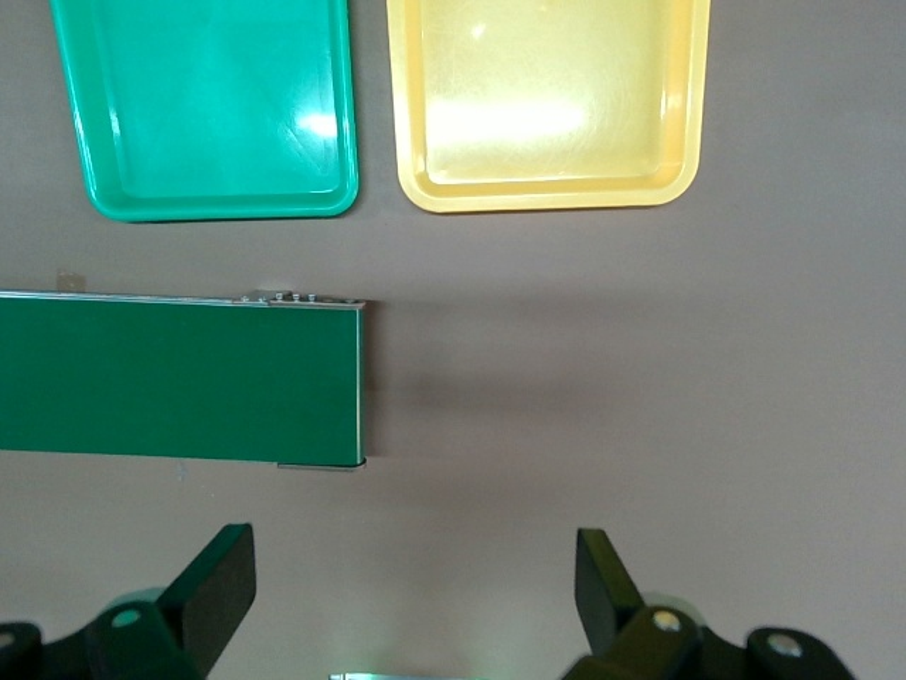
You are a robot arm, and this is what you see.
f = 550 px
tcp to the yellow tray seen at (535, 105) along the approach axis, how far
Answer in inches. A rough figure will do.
14 inches
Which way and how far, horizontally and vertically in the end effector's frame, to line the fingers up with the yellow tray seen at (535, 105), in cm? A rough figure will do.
right by 9 centimetres, up by 23 centimetres
